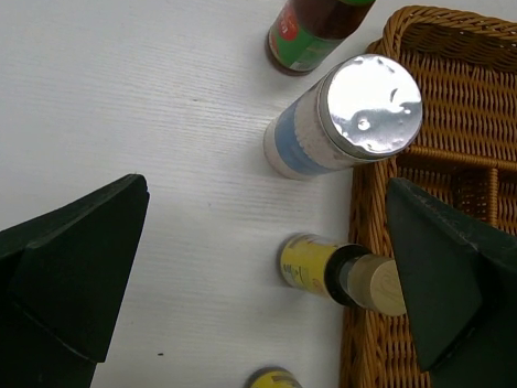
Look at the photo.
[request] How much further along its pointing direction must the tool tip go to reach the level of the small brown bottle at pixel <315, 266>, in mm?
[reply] It's 28mm.
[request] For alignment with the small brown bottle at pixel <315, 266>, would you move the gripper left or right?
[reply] Right!
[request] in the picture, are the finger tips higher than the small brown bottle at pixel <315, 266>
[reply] Yes.
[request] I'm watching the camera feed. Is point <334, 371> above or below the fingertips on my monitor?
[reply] Point <334, 371> appears below the fingertips in the 2D image.
